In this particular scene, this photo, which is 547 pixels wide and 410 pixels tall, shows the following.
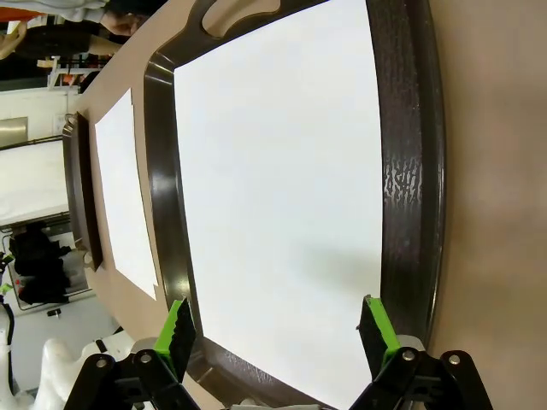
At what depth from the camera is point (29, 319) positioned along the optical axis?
3169 millimetres

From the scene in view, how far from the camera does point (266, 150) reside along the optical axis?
217 mm

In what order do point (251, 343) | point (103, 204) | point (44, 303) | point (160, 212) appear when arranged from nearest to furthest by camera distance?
point (251, 343)
point (160, 212)
point (103, 204)
point (44, 303)

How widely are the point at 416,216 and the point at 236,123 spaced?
153 mm

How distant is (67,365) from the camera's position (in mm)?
702

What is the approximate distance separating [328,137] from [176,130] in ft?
0.603

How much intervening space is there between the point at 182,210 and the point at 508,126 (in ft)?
0.967

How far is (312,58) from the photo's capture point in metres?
0.175

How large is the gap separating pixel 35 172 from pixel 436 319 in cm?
423.0

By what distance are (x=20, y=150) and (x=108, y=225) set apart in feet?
12.143

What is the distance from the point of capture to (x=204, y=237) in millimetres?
294

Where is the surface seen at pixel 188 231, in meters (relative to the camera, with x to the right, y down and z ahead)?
(-0.092, 0.019, 0.314)

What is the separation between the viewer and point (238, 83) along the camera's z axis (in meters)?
0.225

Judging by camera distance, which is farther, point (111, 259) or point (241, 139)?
point (111, 259)

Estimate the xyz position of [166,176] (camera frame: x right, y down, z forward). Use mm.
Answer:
(-118, -39, 313)

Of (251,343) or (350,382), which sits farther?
(251,343)

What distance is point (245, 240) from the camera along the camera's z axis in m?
0.250

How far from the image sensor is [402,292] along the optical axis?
160 millimetres

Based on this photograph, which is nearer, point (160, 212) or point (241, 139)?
point (241, 139)

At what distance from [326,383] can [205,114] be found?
247 millimetres

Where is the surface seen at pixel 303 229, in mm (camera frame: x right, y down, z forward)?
(18, 11, 205)

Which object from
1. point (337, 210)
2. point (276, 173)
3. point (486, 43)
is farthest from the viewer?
point (276, 173)

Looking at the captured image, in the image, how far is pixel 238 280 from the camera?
267 millimetres
